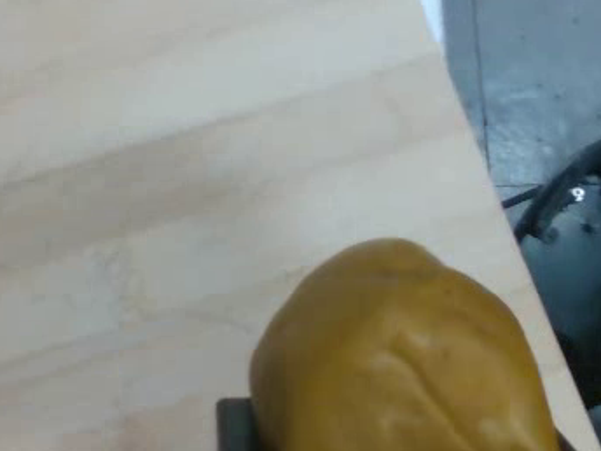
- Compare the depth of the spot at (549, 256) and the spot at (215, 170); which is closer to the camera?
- The spot at (215, 170) is nearer.
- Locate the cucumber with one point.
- I can't spot any cucumber.
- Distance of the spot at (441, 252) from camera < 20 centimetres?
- No.
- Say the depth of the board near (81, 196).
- Somewhere near 28.4 centimetres.
